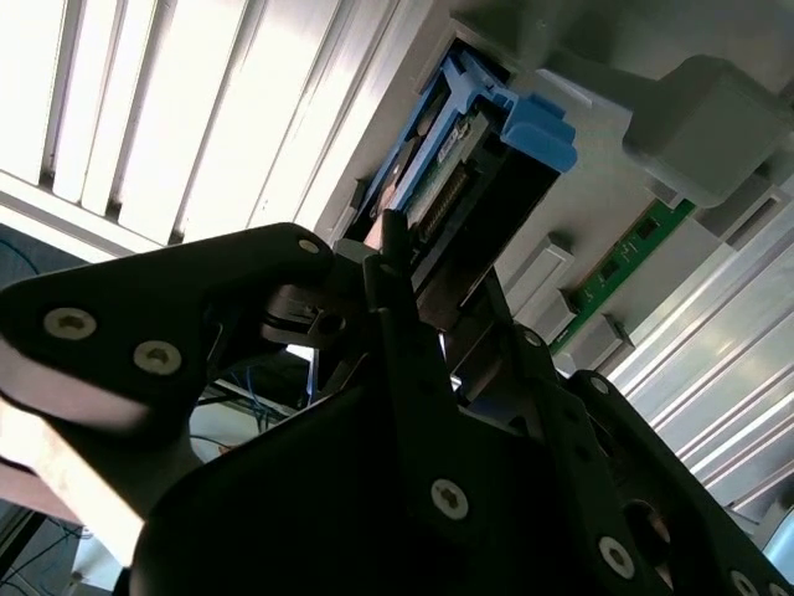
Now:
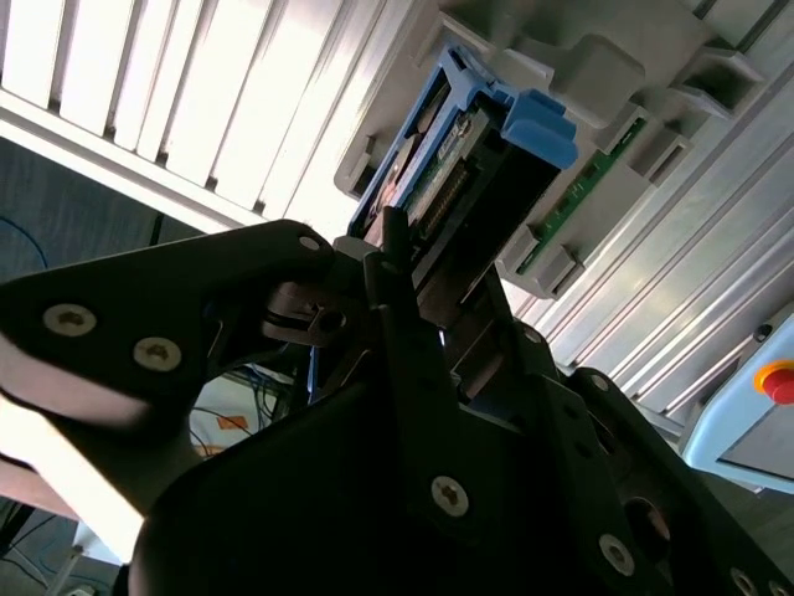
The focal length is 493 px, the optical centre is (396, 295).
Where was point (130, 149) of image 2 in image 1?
[74, 200]
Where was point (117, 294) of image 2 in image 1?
on the gripper
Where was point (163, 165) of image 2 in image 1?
[114, 219]
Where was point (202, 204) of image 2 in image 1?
hidden
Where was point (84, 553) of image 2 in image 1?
[83, 580]
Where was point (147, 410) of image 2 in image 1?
on the gripper
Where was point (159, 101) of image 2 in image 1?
[103, 142]
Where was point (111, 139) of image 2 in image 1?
[49, 187]
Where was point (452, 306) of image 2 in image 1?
moved
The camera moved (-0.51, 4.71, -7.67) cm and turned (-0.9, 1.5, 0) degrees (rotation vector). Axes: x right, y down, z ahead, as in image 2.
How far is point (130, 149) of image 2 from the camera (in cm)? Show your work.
Same point in image 1: (74, 200)
Lens distortion: small
Corrected for the turn = (74, 200) rotated by (0.9, -1.5, 0) degrees = (54, 190)
Disparity in x = 54 - 130 = -76 px
Pixels from centre = 54 - 396 = -342 px
Depth = (focal length * move right - pixels from centre * move ahead) / disparity = (493 * (-0.51) - (-342) * (-7.67)) / (-76) = (-251.43 - 2623.14) / (-76) = -2874.57 / (-76) = 37.8 cm
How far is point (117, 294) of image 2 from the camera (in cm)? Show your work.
Same point in image 1: it moves with the camera, so can't triangulate
Depth by eye: about 7.7 cm
